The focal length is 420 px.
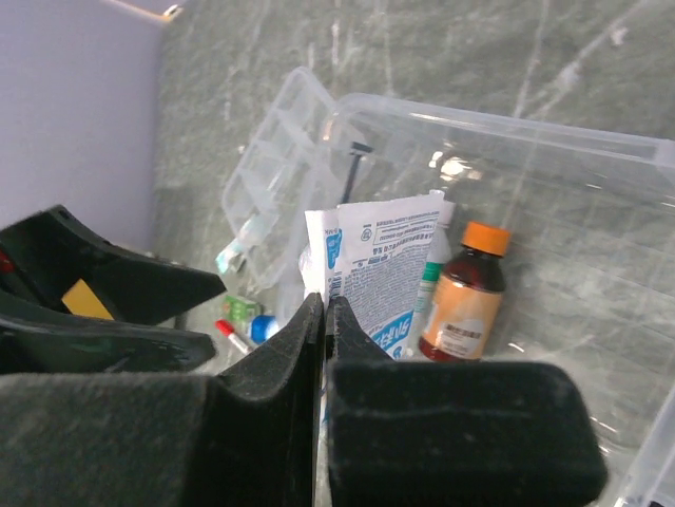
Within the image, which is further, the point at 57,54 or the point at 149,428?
the point at 57,54

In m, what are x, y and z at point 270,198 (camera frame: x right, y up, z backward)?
(-0.092, 0.064, -0.509)

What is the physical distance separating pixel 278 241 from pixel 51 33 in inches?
23.05

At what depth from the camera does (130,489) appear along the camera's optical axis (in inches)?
1.12

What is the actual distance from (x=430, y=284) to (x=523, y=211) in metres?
0.082

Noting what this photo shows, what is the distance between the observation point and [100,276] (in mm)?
277

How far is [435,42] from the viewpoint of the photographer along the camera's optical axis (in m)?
0.345

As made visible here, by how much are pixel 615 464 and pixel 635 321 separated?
0.086 meters

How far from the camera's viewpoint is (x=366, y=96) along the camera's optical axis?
234 mm

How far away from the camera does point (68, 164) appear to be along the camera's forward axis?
2.369 feet

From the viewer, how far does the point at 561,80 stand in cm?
27.3

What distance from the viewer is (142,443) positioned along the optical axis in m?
0.030

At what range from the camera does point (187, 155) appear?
0.687 meters

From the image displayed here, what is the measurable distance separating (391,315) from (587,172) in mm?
169

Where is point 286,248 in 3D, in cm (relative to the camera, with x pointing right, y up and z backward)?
(-6.9, 0.2, -48.2)

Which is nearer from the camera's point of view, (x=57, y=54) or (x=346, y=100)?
(x=346, y=100)

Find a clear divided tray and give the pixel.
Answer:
[272, 177]

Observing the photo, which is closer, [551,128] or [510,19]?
[551,128]
